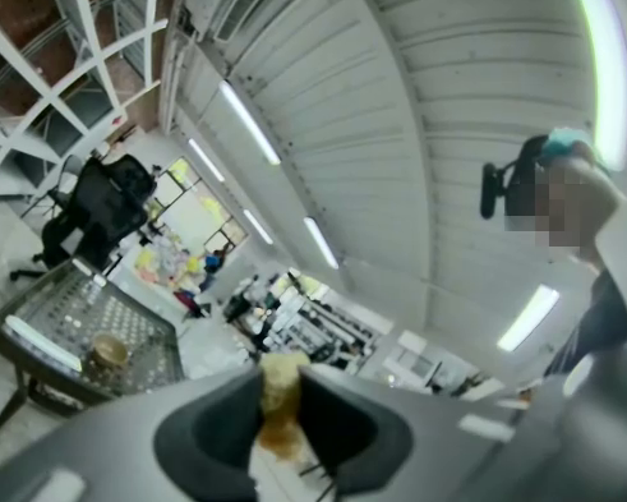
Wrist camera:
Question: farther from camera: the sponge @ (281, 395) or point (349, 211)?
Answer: point (349, 211)

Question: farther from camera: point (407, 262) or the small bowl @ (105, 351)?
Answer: point (407, 262)

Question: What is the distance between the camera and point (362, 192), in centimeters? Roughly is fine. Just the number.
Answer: 232

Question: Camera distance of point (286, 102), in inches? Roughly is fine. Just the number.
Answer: 76

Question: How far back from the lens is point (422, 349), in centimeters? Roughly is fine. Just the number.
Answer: 314

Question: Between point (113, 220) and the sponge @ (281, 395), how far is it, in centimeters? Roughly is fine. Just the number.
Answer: 125

